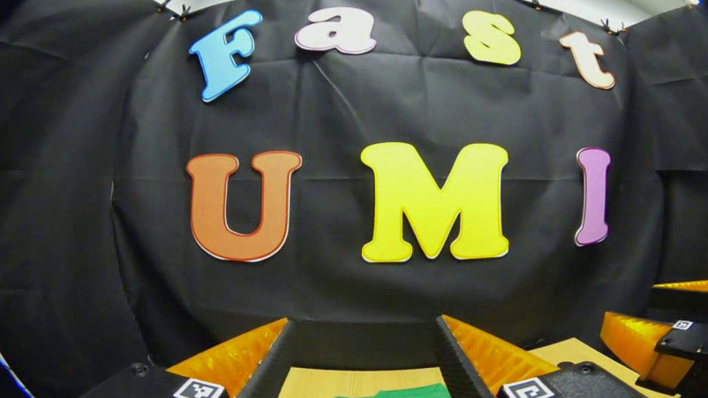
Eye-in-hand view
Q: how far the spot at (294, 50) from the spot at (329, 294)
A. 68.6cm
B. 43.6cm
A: A.
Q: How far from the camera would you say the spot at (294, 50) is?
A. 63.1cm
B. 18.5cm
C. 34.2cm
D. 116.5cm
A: A.
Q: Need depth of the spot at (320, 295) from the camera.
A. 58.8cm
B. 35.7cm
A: A.
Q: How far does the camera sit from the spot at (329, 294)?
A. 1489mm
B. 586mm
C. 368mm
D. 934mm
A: B.
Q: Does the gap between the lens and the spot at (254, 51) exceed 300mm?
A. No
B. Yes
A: B.
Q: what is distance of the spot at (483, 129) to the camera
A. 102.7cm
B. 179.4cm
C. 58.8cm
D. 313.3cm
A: C.
